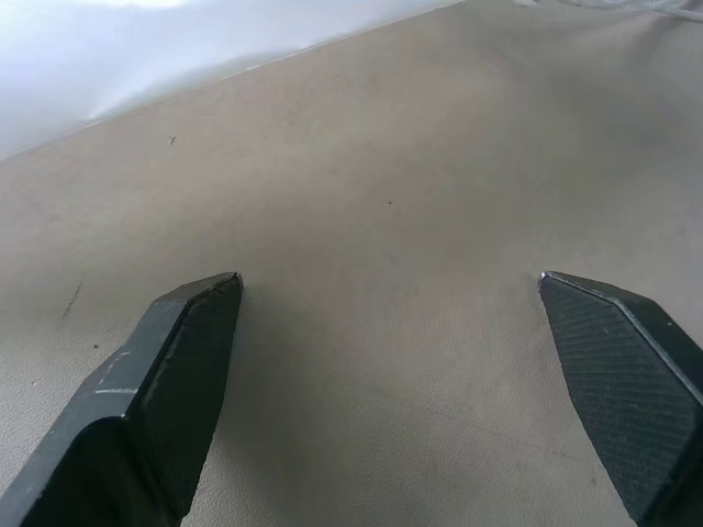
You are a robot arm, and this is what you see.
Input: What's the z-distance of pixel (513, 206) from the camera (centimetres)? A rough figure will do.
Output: about 12 cm
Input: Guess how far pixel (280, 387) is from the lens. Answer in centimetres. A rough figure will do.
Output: about 9 cm
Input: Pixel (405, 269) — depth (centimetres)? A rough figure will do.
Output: about 11 cm
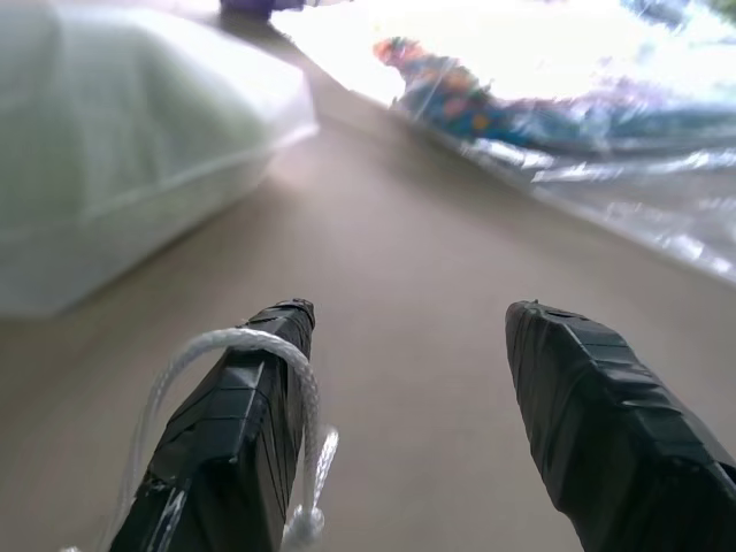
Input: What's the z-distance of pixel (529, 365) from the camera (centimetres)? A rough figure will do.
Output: about 9 cm
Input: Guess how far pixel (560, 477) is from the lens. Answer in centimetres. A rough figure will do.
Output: about 7 cm
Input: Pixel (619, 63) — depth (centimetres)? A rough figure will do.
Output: about 25 cm
